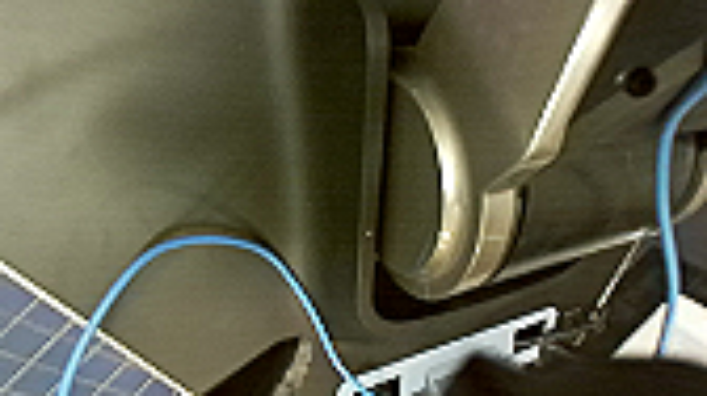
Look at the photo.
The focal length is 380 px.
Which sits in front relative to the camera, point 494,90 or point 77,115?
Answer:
point 494,90
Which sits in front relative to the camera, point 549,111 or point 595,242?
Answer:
point 549,111
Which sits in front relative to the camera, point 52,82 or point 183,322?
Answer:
point 52,82
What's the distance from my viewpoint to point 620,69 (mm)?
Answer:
approx. 118mm
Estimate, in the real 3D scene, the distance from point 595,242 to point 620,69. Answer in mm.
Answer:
approx. 96mm
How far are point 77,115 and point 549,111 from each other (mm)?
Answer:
approx. 184mm
